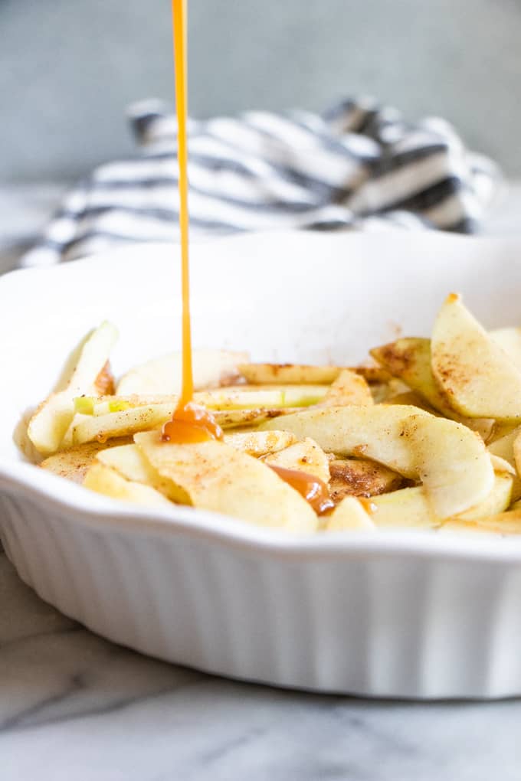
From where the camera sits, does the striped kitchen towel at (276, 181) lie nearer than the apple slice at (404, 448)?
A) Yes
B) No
B) No
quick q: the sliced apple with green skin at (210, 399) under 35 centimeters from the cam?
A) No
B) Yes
A) No
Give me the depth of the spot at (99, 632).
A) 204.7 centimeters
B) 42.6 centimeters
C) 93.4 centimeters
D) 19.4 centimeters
B) 42.6 centimeters
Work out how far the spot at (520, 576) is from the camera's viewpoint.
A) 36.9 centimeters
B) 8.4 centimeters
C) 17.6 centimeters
A) 36.9 centimeters
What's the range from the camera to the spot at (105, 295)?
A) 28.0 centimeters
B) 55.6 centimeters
B) 55.6 centimeters
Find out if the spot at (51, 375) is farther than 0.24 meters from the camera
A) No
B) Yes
B) Yes
